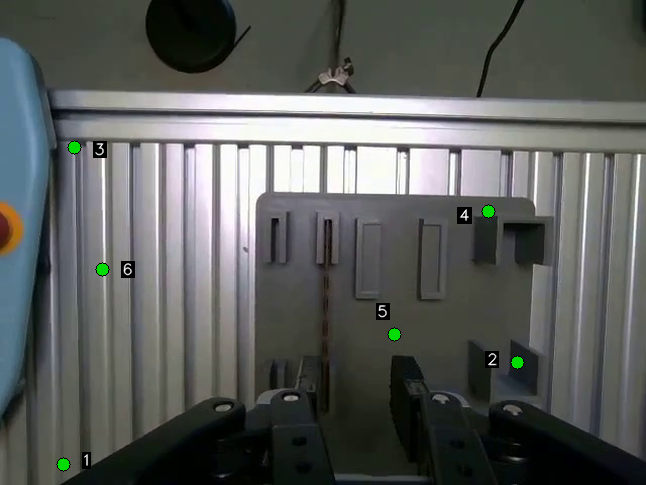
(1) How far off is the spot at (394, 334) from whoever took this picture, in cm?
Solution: 29.5 cm
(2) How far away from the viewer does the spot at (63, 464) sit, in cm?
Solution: 30.1 cm
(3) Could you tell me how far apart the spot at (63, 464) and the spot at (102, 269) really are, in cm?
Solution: 15.2 cm
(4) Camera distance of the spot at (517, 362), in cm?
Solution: 28.9 cm
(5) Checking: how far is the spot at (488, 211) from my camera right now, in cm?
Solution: 29.2 cm
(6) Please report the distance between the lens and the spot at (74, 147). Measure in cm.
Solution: 28.9 cm
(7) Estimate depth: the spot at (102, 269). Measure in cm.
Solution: 29.5 cm
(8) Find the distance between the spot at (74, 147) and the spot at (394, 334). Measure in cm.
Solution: 27.2 cm
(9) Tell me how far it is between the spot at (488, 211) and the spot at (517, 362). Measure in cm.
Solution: 11.2 cm
